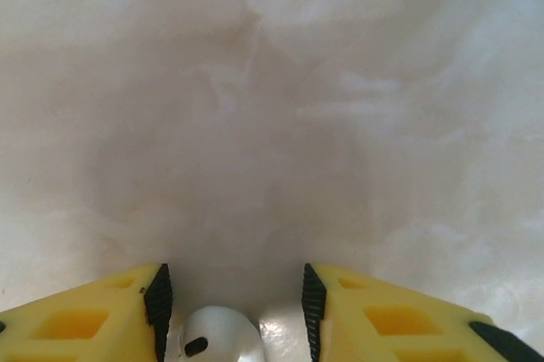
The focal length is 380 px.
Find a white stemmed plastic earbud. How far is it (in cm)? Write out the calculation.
Position in the image: (218, 337)
Opposite edges: (180, 336), (260, 336)
Size in pixels = 260 − 180 = 80 px
Physical size ≈ 1.9 cm
Depth = focal length × physical size ÷ size in pixels = 380 × 1.9 ÷ 80 = 9.0 cm
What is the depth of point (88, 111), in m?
0.088
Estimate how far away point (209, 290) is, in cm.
9.4
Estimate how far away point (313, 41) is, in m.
0.086
